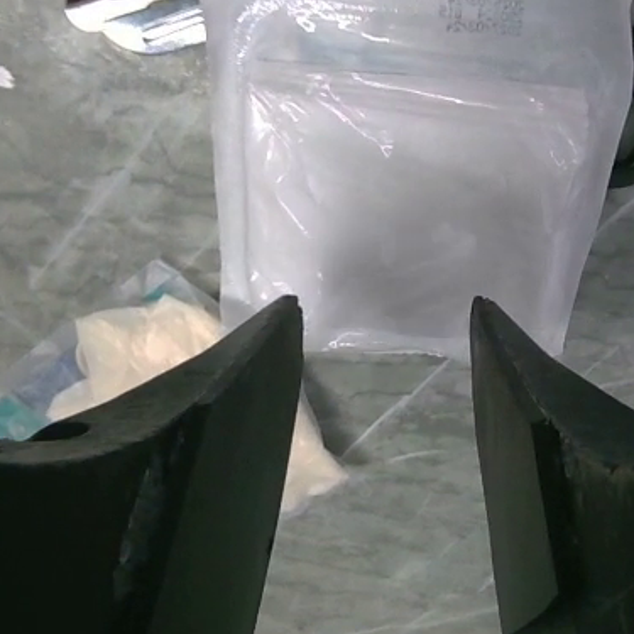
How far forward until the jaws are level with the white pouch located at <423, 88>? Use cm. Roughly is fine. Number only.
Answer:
4
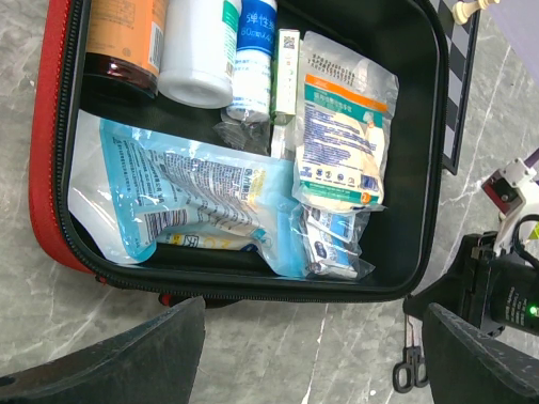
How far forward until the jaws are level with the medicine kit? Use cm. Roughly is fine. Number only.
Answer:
16
